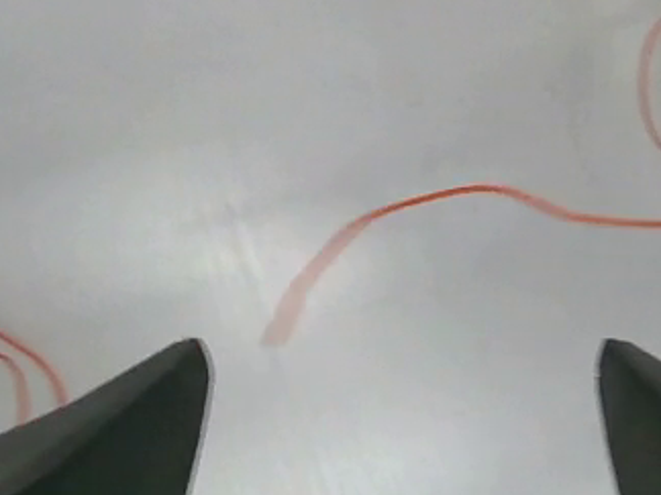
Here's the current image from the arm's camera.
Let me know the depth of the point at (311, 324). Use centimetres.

It's 39.4 cm away.

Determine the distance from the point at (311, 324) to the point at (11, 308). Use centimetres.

Around 13.3 cm, point to point.

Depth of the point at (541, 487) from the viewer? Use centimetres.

I'd say 42.9 cm.

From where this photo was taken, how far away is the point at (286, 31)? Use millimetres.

It's roughly 395 mm from the lens.

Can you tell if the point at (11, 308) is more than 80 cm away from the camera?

no

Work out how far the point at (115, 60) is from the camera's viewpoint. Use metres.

Looks like 0.372 m.

